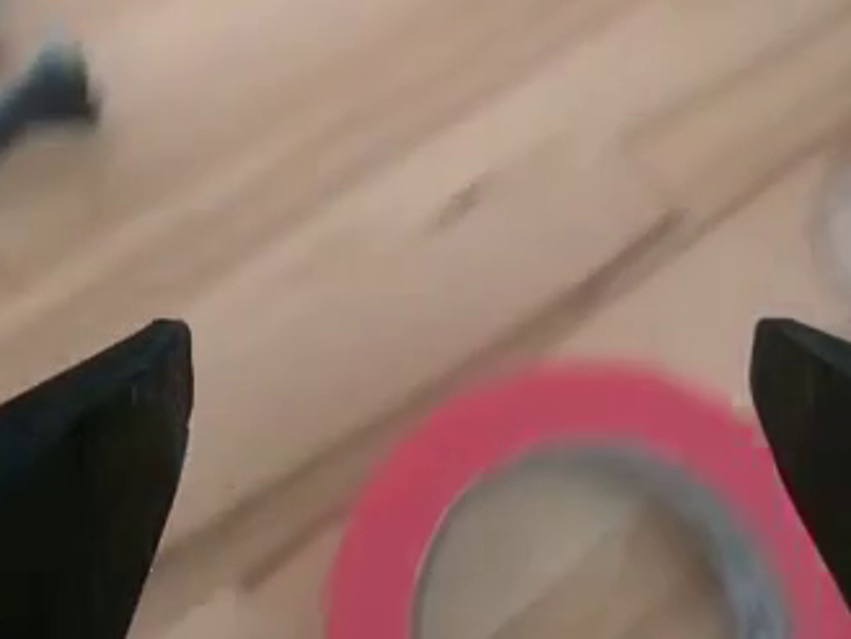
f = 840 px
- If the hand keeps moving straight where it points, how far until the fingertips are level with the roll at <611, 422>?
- 8.3 centimetres
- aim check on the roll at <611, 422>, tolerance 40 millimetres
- No
